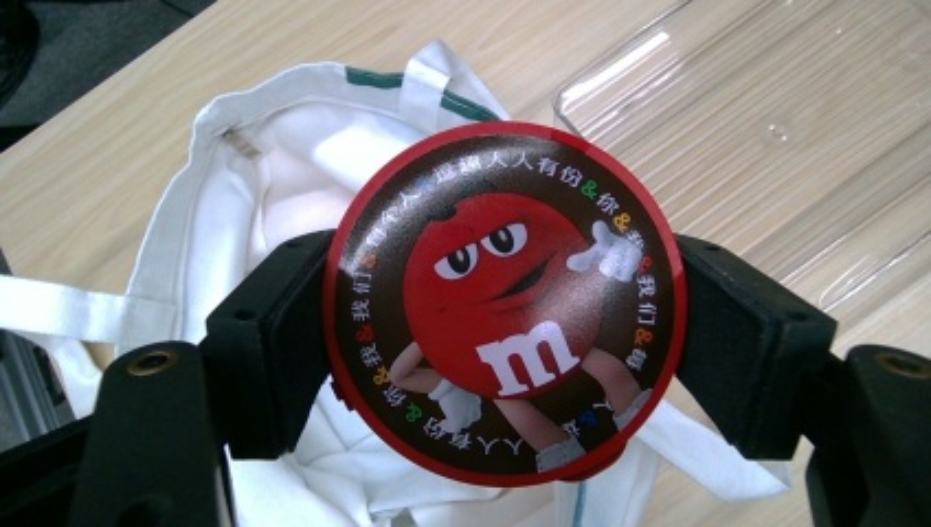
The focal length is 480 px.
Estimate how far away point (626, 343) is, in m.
0.08
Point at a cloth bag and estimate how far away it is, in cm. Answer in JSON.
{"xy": [295, 137], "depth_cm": 29.8}
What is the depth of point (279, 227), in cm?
29.7
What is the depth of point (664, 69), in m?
0.32
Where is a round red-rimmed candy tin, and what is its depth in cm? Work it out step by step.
Position in the image: (506, 279)
Endpoints: (503, 124), (503, 484)
Size in pixels = 484 - 124 = 360 px
Physical size ≈ 5.9 cm
Distance = focal length × physical size / size in pixels = 480 × 5.9 / 360 = 7.9 cm
